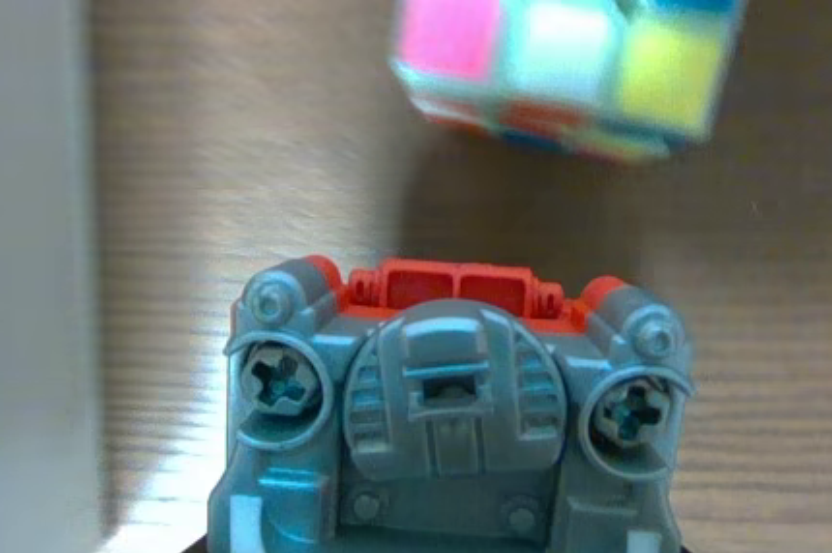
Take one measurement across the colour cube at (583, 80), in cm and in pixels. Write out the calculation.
True size ≈ 5.6 cm
Edge pixels: (401, 80), (722, 80)
Size in pixels = 722 - 401 = 321 px
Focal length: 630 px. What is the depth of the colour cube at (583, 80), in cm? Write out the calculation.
Depth = focal length × true size / size in pixels = 630 × 5.6 / 321 = 11.0 cm
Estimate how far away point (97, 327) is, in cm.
18.2
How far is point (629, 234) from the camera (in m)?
0.166
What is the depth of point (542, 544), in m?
0.074
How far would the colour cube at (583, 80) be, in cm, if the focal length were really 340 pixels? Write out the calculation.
Depth = focal length × true size / size in pixels = 340 × 5.6 / 321 = 5.9 cm
